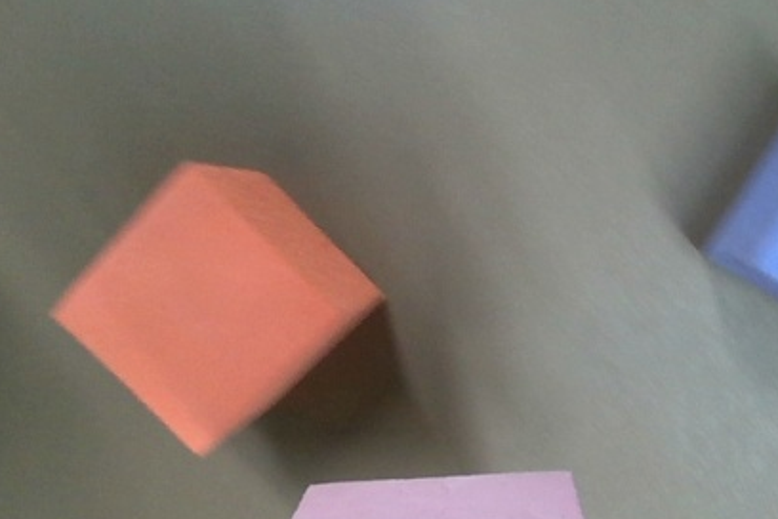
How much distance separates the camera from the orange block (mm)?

203

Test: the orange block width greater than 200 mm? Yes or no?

no

